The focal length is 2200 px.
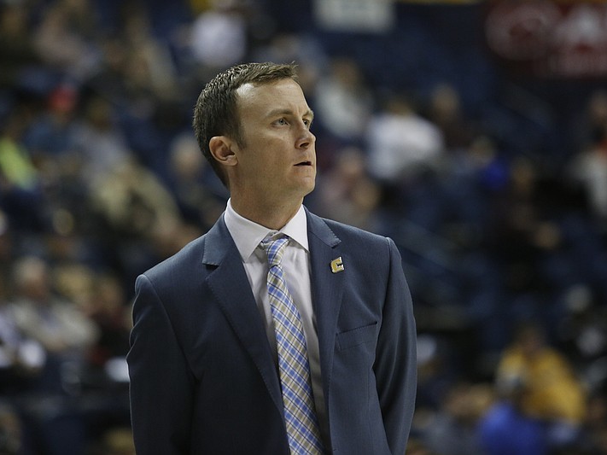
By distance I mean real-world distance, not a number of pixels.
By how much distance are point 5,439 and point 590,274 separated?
11.0m

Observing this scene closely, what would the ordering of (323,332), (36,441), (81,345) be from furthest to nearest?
(81,345) → (36,441) → (323,332)

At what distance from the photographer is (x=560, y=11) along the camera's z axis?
25217 mm

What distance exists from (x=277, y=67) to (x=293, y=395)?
0.69 m

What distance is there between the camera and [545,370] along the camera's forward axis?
16477 millimetres

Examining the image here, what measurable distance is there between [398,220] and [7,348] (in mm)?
8232

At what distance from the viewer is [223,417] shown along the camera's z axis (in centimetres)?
441

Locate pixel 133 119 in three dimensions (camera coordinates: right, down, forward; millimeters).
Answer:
(-1471, -939, 19040)

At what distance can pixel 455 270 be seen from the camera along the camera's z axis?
20303 millimetres

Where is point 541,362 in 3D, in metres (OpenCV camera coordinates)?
(1.82, 1.03, 16.79)

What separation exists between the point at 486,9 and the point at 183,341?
21.7 m

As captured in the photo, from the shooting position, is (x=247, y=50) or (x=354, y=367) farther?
(x=247, y=50)

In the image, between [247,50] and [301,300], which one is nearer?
[301,300]

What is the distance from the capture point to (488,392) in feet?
52.2

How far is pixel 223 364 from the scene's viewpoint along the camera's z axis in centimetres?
441

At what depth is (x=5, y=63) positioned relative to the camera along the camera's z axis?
59.5 ft

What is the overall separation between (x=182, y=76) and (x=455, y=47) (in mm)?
6948

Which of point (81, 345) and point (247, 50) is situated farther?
point (247, 50)

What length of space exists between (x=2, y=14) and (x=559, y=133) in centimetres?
1038

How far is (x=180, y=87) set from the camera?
21370mm

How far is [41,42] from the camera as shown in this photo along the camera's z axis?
19.0m

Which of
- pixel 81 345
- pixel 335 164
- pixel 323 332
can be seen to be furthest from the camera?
pixel 335 164

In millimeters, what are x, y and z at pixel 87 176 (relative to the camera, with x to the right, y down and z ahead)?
(-1653, -392, 16821)
